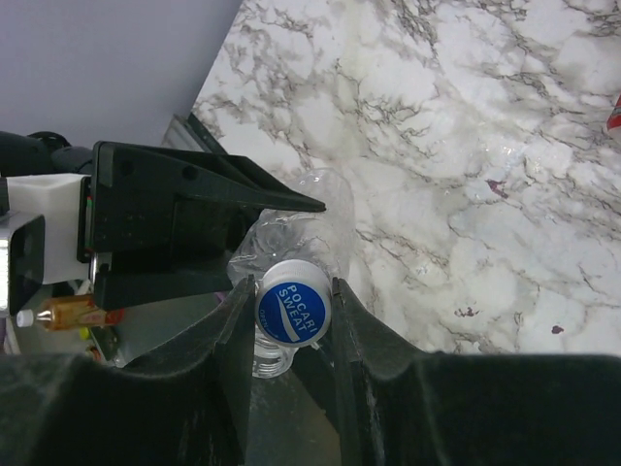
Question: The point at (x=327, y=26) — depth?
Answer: 52.5 centimetres.

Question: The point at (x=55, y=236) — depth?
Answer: 19.8 centimetres.

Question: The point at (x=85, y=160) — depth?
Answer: 26.2 centimetres.

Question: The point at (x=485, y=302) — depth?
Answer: 39.3 centimetres.

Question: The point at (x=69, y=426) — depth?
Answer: 3.4 centimetres.

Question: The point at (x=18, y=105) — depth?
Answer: 57.6 centimetres.

